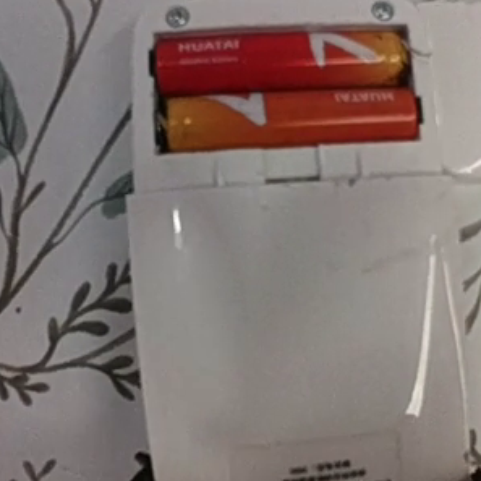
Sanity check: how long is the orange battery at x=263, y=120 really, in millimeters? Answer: 44
